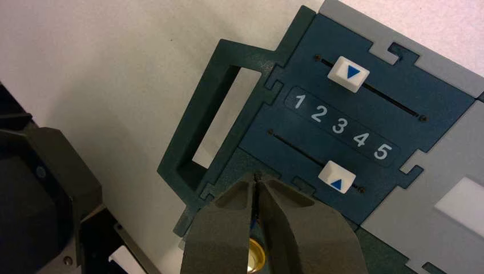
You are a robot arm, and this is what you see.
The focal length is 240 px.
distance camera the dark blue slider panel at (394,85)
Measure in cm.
14.0
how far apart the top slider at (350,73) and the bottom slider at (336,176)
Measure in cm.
6.1
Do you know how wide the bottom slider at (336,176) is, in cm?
1.9
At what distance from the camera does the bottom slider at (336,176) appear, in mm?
148
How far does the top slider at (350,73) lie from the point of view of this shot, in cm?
13.2
